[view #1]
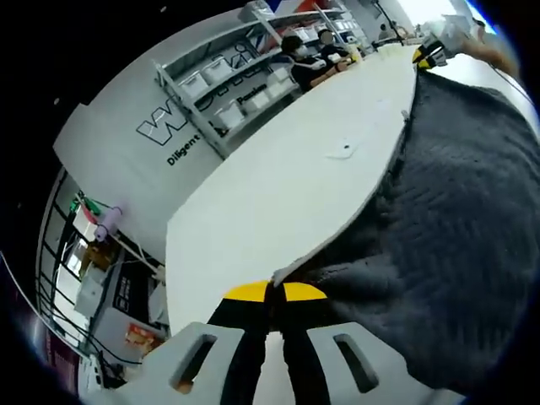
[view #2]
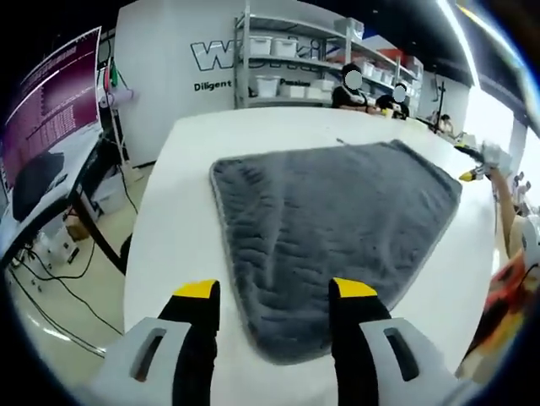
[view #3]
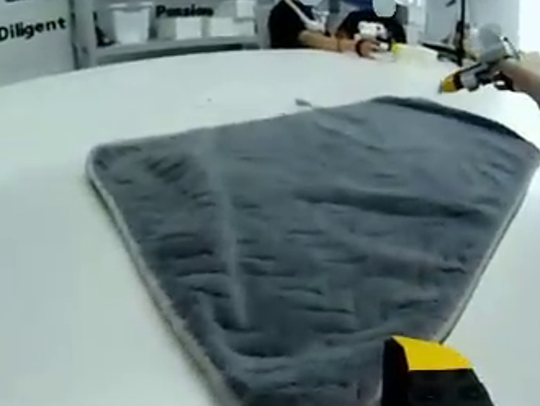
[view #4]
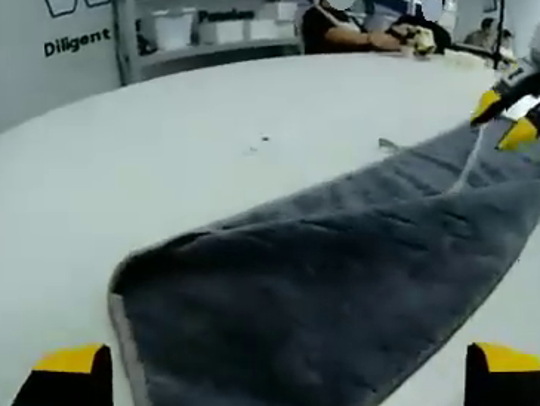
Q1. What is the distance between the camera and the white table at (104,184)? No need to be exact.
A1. Somewhere near 13in.

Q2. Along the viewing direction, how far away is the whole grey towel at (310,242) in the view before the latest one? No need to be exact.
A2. The whole grey towel at (310,242) in the view before the latest one sits about 9in away.

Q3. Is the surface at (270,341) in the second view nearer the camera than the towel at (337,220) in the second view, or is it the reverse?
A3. The surface at (270,341) in the second view is in front.

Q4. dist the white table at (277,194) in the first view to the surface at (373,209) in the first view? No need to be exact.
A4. It comes to 7in.

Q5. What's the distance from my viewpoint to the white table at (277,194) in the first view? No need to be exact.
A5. Close to 13in.

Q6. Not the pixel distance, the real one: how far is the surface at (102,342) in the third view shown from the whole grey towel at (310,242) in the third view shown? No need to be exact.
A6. Best guess: 6in.

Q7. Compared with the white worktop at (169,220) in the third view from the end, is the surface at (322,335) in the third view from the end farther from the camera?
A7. No.

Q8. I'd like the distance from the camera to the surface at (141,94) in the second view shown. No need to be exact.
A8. About 60in.

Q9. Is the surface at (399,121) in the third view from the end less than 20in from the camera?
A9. No.

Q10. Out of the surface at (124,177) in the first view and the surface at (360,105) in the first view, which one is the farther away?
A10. That would be the surface at (124,177) in the first view.

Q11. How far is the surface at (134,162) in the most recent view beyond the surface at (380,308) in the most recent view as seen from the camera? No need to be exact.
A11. Just about 8in.

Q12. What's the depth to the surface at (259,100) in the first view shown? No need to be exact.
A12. It's about 76in away.

